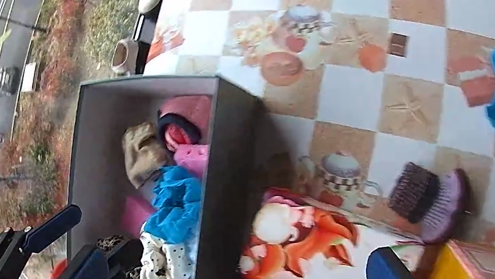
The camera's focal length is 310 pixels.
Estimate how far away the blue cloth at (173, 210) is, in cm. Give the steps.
Real size ≈ 8.4 cm
Edge pixels: (166, 242), (184, 168)
Size in the image = √((184 - 166)² + (242 - 168)²) = 76 px
Distance = focal length × real size / size in the image = 310 × 8.4 / 76 = 34.3 cm
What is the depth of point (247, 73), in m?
0.36
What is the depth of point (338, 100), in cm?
31.0
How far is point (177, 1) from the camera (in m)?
0.41
